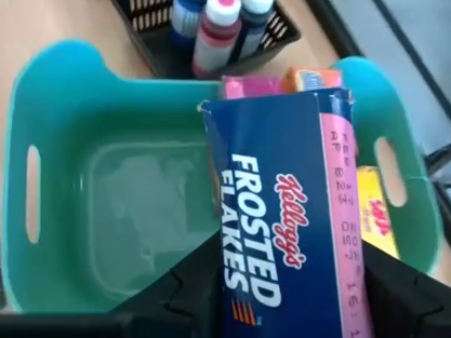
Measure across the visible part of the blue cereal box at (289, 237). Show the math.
True size ~ 2.9 cm
Endpoints: (221, 242), (359, 233)
Size in the image = sqrt((359 - 221)**2 + (242 - 233)**2) = 138 px
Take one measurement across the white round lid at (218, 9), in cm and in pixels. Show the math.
True size ~ 2.8 cm
Endpoints: (206, 9), (240, 9)
Size in the image = 240 - 206 = 34 px
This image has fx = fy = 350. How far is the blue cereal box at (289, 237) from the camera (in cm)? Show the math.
Depth = focal length * true size / size in the image = 350 * 2.9 / 138 = 7.4 cm
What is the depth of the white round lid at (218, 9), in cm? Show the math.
Depth = focal length * true size / size in the image = 350 * 2.8 / 34 = 28.8 cm
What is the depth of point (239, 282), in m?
0.074
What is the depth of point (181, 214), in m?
0.319
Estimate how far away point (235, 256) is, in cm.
7.5
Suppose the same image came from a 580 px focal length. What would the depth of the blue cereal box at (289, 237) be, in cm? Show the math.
Depth = focal length * true size / size in the image = 580 * 2.9 / 138 = 12.2 cm
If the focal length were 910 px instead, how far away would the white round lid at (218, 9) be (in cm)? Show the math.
Depth = focal length * true size / size in the image = 910 * 2.8 / 34 = 74.9 cm
